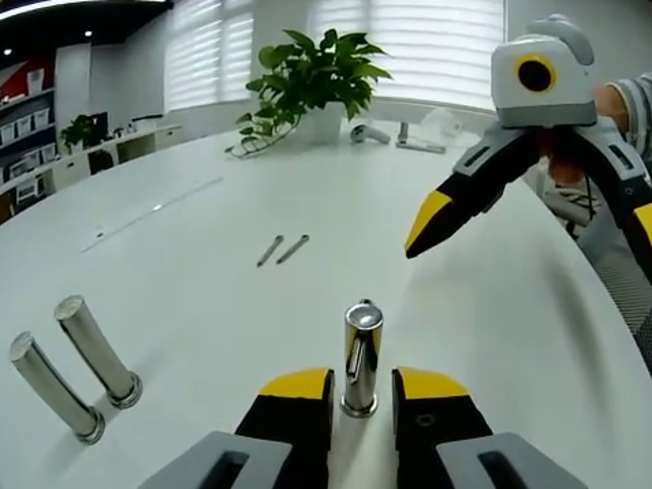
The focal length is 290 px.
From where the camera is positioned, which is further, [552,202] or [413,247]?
[552,202]

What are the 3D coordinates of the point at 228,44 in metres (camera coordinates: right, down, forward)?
(-1.161, -2.225, 2.567)

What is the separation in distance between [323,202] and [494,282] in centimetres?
23.6

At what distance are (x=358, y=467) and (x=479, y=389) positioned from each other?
0.078 metres

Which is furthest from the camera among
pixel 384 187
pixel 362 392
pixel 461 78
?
pixel 461 78

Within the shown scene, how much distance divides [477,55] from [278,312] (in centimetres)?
247.9

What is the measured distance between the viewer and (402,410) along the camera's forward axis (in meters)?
0.075

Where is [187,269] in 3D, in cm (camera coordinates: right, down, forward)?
(-12.4, 2.2, 23.9)

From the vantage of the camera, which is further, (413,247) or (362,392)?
(413,247)

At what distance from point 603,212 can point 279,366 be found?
0.398m

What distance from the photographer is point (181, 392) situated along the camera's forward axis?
0.131 meters

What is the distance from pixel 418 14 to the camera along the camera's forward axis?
1.729m

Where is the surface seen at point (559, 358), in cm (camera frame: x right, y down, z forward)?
(15.1, 7.7, 13.4)

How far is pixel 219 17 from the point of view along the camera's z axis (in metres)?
2.458

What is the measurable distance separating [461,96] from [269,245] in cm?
231.4

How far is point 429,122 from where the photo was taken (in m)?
1.284

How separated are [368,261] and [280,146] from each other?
24.89 inches

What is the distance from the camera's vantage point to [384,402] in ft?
0.424

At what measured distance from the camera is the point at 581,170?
0.138m

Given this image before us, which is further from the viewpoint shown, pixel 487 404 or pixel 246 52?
pixel 246 52

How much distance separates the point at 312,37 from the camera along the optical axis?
7.149 feet

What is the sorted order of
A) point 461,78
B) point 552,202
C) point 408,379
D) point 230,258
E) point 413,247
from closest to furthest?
point 408,379, point 413,247, point 230,258, point 552,202, point 461,78

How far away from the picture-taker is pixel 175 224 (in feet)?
1.067
